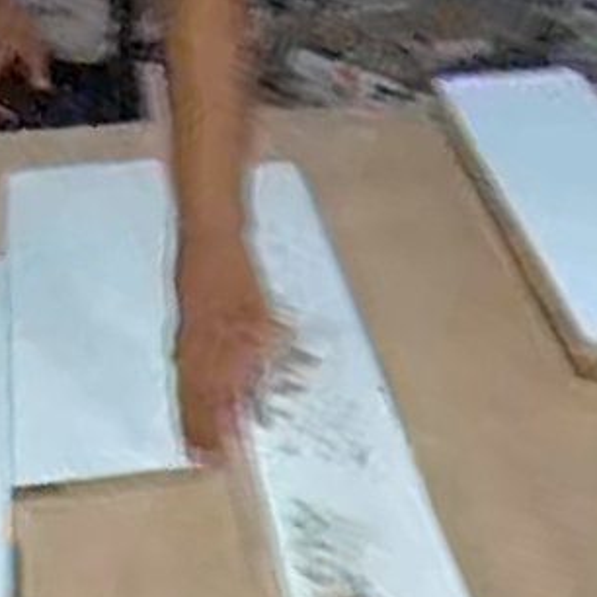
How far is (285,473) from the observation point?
97.4 centimetres

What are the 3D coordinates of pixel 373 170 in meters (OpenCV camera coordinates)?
(0.075, -0.129, 1.312)

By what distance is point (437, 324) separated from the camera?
1179 millimetres

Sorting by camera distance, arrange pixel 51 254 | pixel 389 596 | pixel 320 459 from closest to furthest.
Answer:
pixel 389 596
pixel 320 459
pixel 51 254

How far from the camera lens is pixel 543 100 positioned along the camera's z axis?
54.02 inches

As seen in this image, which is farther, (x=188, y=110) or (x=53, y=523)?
(x=188, y=110)

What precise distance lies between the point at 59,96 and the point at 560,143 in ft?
1.881

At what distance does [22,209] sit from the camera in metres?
1.261

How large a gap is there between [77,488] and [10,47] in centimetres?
70.7

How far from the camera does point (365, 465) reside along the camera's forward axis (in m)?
0.994

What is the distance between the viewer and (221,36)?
3.557 ft

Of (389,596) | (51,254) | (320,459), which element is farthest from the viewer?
(51,254)

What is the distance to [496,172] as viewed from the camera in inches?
51.27

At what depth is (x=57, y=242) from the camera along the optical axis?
48.99 inches

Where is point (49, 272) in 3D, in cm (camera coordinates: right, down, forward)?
(-23.4, -2.5, 121.6)

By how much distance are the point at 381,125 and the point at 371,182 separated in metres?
0.088

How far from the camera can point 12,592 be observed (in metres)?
0.886

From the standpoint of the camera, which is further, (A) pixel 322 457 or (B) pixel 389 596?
(A) pixel 322 457

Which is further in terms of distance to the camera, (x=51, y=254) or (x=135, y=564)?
(x=51, y=254)

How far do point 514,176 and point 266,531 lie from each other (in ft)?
1.706

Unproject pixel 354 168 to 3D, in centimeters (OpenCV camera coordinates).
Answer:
(5.6, -13.1, 131.3)

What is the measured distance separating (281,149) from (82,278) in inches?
9.54

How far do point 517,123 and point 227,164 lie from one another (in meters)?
0.417
